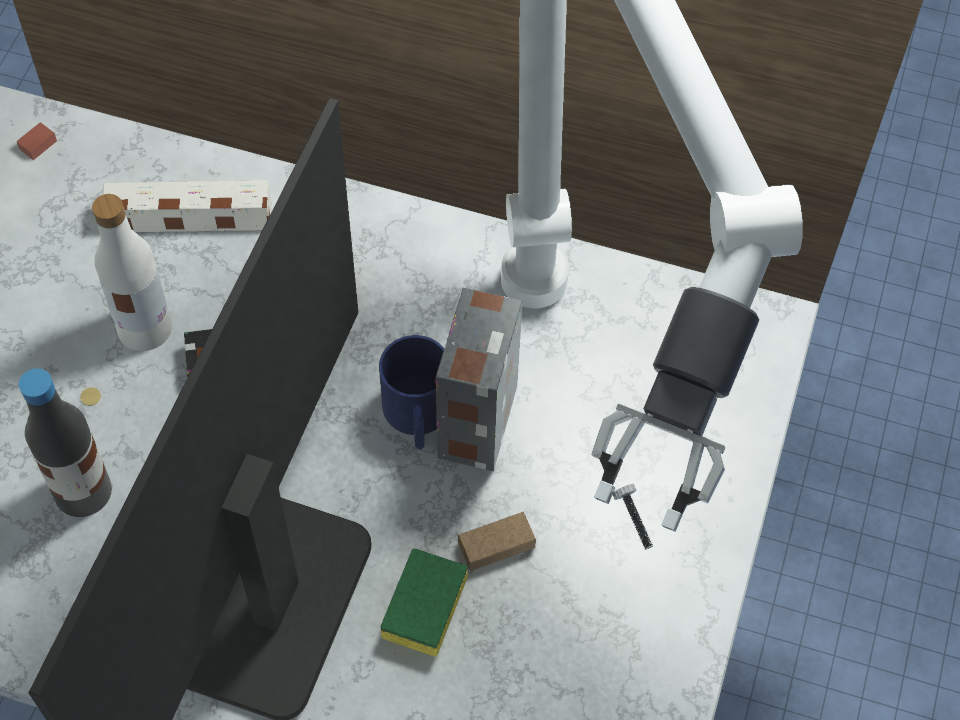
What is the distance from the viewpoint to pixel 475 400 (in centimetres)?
166.2

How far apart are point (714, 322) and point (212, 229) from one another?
781mm

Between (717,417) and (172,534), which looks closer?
(172,534)

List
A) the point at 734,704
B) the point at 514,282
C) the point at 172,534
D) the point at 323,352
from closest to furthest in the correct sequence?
1. the point at 172,534
2. the point at 323,352
3. the point at 514,282
4. the point at 734,704

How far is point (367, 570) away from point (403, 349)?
23.5 cm

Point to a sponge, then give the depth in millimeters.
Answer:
[424, 602], 1679 millimeters

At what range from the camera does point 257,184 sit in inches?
75.32

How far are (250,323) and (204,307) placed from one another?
0.52 metres

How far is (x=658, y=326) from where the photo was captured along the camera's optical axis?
1.88 metres

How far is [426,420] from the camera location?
1782mm

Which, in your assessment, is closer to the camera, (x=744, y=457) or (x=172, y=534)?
(x=172, y=534)

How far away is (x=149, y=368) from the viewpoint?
184.4 centimetres

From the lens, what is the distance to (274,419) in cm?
153.9

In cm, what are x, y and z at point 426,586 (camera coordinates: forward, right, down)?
(168.8, -5.3, 22.5)

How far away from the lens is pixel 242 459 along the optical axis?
1478 millimetres

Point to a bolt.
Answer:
[633, 512]

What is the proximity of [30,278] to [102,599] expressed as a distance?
75.2 cm

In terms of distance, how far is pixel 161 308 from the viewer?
1.81 meters

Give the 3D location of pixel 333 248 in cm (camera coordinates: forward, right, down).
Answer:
(155.9, -13.5, -10.2)
